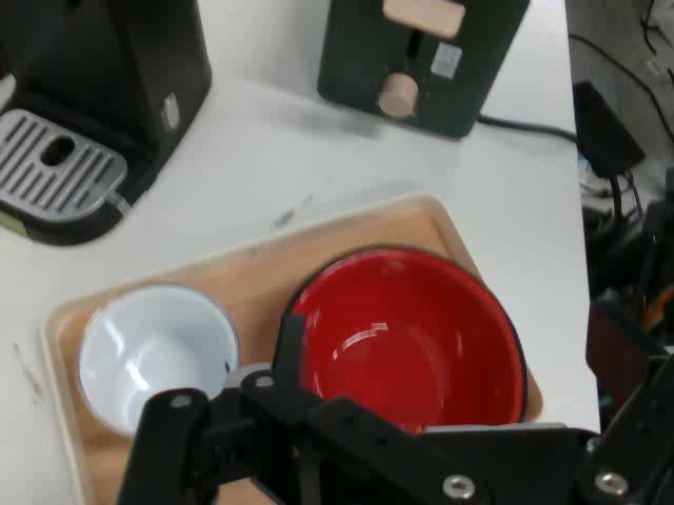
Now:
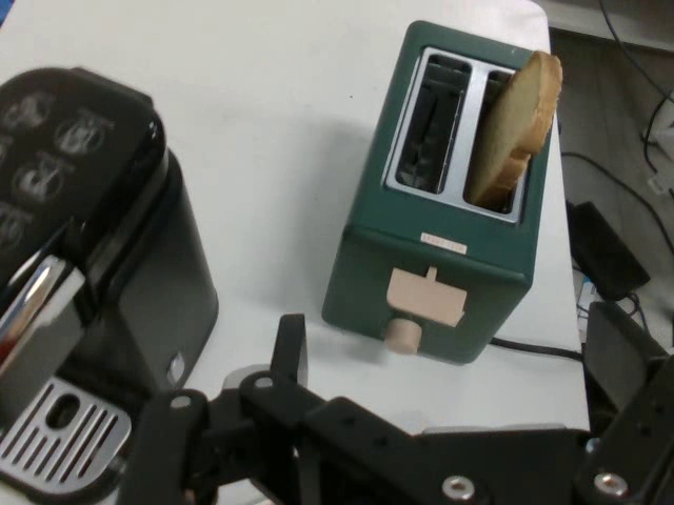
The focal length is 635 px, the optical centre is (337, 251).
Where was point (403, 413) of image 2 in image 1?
[396, 181]
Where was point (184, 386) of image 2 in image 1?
[179, 146]
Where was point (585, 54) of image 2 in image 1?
out of view
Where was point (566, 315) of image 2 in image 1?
[560, 102]
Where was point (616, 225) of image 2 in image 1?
[613, 105]
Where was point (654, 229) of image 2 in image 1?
[650, 111]
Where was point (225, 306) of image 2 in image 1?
[219, 81]
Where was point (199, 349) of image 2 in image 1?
[193, 112]
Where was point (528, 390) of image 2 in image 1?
[519, 166]
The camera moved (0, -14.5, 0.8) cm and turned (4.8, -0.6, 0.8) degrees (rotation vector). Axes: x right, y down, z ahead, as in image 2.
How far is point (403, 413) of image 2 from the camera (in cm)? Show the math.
Same point in image 1: (396, 181)
Lens distortion: small
Corrected for the turn = (396, 181) rotated by (-4.8, 0.6, -0.8) degrees = (402, 234)
Parallax in y = 234 - 413 = -179 px
Pixels from centre = 234 - 251 = -17 px
Depth = (focal length × move down - pixels from centre × move ahead) / parallax = (635 × (-14.5) - (-17) × 0.8) / (-179) = (-9207.5 - (-13.6)) / (-179) = -9193.9 / (-179) = 51.4 cm
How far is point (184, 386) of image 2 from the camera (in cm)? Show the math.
Same point in image 1: (179, 146)
Lens distortion: small
Corrected for the turn = (179, 146) rotated by (-4.8, 0.6, -0.8) degrees = (187, 202)
Parallax in y = 202 - 386 = -184 px
Pixels from centre = 202 - 251 = -49 px
Depth = (focal length × move down - pixels from centre × move ahead) / parallax = (635 × (-14.5) - (-49) × 0.8) / (-184) = (-9207.5 - (-39.2)) / (-184) = -9168.3 / (-184) = 49.8 cm
